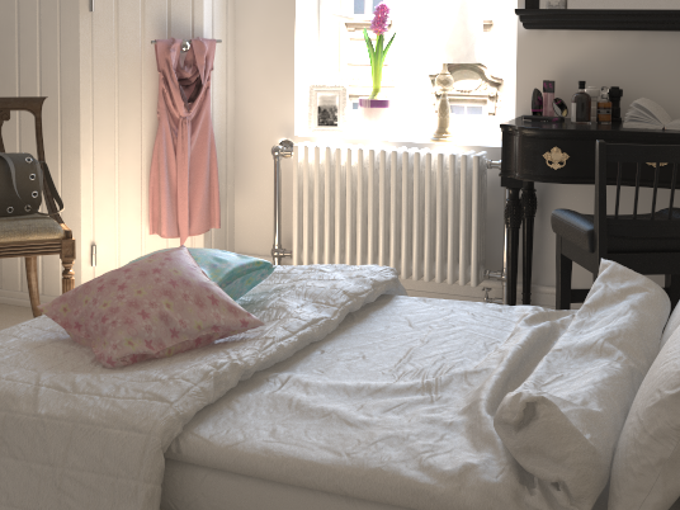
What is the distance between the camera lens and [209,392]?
2.13m

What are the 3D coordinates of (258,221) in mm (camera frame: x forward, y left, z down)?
(4930, 359, -148)

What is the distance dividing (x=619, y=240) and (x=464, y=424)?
151cm

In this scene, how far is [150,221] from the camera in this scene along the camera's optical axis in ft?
14.9

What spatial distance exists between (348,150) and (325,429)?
2564 millimetres

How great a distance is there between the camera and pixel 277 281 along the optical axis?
2.98m

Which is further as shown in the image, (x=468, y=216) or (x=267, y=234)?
(x=267, y=234)

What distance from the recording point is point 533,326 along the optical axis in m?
2.64

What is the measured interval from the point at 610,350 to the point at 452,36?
2.34 metres

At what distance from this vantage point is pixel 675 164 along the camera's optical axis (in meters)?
3.31

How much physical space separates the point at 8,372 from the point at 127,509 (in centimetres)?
45

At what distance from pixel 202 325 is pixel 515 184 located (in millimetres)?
1997

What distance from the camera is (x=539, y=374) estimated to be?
7.33ft

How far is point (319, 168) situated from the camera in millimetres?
4598

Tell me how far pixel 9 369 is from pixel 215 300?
45 centimetres

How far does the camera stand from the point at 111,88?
4.43 metres

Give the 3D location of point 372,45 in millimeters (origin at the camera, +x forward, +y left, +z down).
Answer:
(4619, -137, -873)

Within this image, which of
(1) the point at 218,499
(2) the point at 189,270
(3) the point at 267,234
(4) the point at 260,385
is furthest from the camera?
(3) the point at 267,234

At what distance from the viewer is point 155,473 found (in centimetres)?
198

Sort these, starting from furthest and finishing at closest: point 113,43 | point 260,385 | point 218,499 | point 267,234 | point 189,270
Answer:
point 267,234, point 113,43, point 189,270, point 260,385, point 218,499

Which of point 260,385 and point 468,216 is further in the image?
point 468,216

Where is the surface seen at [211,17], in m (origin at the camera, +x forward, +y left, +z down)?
(4.59, 0.54, -0.99)
